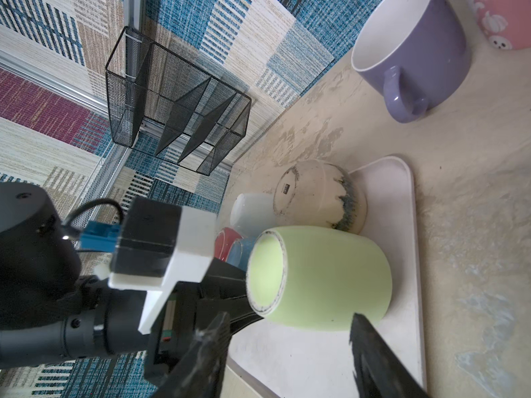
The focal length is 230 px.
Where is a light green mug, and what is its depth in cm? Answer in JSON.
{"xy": [317, 271], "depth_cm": 16.7}
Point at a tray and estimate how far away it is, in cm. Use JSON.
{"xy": [299, 362], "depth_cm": 28.2}
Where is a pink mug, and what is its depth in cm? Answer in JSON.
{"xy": [518, 24], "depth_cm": 17.1}
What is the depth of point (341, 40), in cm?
47.4
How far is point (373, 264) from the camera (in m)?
0.192
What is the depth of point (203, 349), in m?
0.075
